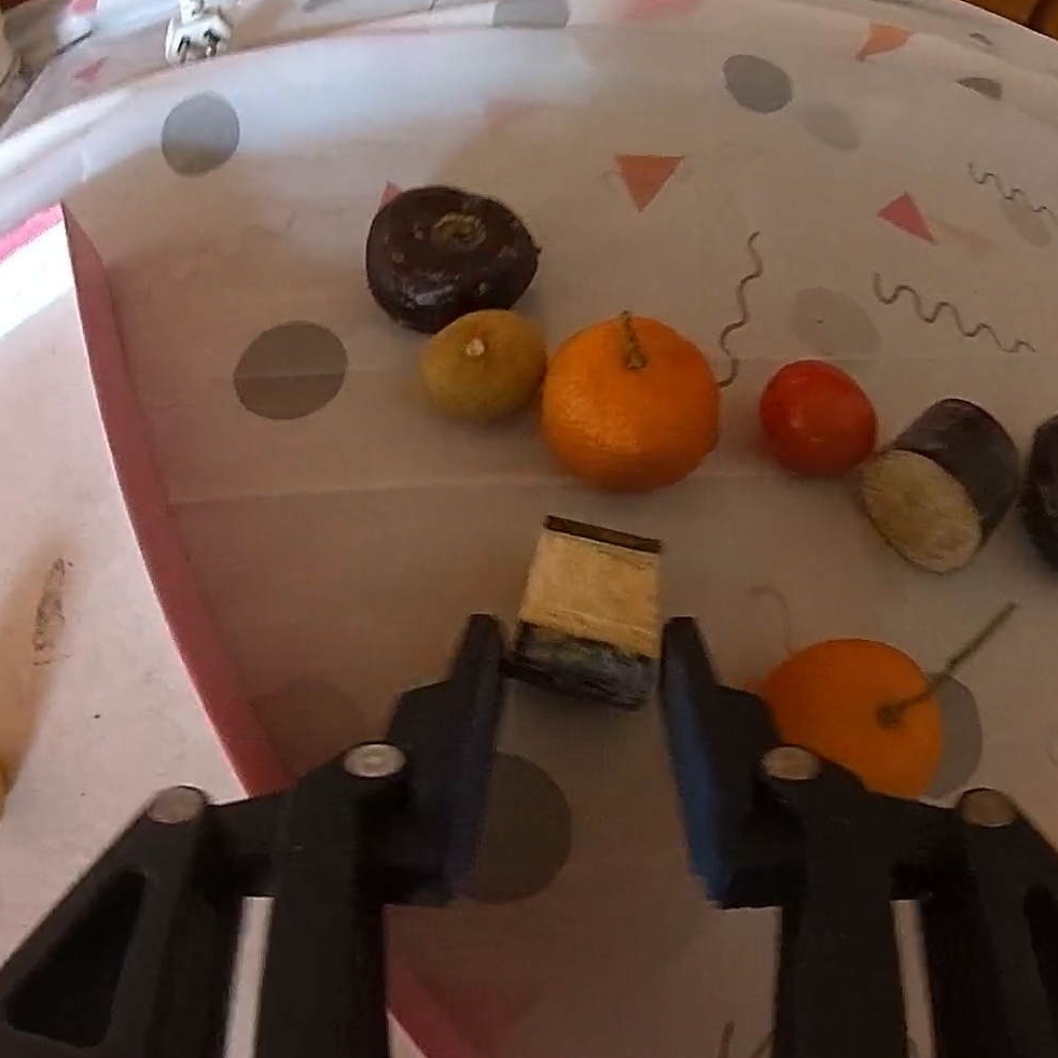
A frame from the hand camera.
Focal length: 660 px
(1) Approaching the tomato at 818,419 to sweep it over to the yellowish fruit at 484,365: come at it from the right or left, in camera terms?
A. right B. left
Solution: A. right
(2) Where, right or left, would the tomato at 818,419 be in a top-bottom flipped copy of the picture?
A. left B. right
Solution: B. right
